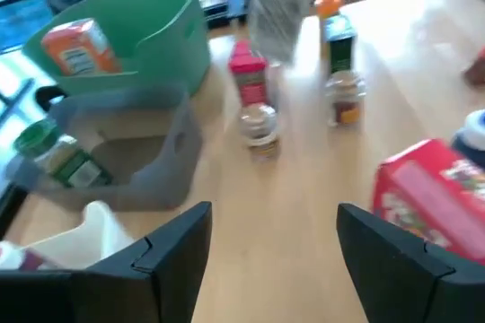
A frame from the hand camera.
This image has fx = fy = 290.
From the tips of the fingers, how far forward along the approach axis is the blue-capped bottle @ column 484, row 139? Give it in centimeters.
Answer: 9.2 centimeters from the fingertips.
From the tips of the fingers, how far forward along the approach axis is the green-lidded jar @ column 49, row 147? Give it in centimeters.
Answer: 18.8 centimeters from the fingertips.
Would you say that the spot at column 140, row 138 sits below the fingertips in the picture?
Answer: No.
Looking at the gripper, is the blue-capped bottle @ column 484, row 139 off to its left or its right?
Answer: My answer: right.
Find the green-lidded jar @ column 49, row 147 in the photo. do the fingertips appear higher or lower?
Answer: The fingertips are lower in the photo.
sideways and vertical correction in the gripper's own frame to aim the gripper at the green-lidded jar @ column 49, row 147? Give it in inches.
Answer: The in-plane displacement from the gripper axis to the green-lidded jar @ column 49, row 147 amounts to 8.4 inches left and 1.2 inches down.
